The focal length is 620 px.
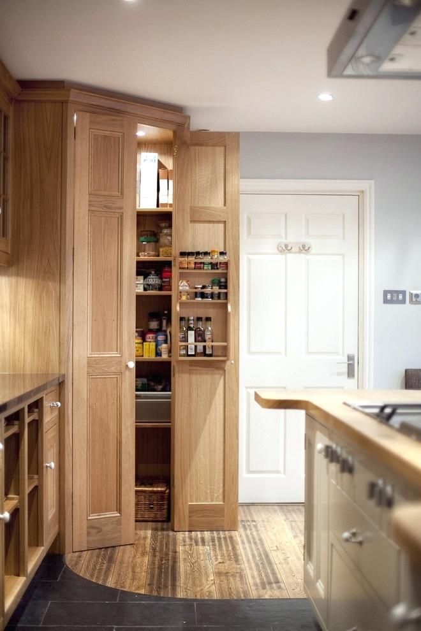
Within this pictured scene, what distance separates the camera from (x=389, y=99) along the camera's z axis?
11.7 feet

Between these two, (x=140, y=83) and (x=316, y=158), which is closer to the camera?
(x=140, y=83)

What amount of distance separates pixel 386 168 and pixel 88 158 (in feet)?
6.91

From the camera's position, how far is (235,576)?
9.93 feet

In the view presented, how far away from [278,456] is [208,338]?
1.14 m

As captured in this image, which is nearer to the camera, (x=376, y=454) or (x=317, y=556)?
(x=376, y=454)

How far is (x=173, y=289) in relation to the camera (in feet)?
12.3

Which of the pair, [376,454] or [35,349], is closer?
[376,454]

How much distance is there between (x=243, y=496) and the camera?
4.27 m

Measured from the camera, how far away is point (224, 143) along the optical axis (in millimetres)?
3771

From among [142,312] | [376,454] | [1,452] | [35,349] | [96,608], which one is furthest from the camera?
[142,312]

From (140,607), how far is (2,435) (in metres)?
1.08

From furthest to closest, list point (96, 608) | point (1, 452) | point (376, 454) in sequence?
1. point (96, 608)
2. point (1, 452)
3. point (376, 454)

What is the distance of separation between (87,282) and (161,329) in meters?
0.87

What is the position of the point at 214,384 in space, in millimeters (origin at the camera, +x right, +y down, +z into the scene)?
(25, 414, 3748)

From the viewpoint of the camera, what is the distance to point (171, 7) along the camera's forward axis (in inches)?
98.8

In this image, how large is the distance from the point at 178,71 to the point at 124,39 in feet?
1.37

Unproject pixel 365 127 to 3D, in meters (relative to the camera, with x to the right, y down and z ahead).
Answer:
(1.03, -1.25, 4.13)

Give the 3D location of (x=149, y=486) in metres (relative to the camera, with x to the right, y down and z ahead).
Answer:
(-0.39, 1.08, 3.93)

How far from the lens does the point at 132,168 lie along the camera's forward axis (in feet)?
11.5

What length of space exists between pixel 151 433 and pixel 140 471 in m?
0.27

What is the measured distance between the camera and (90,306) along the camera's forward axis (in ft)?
11.1

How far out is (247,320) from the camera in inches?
169
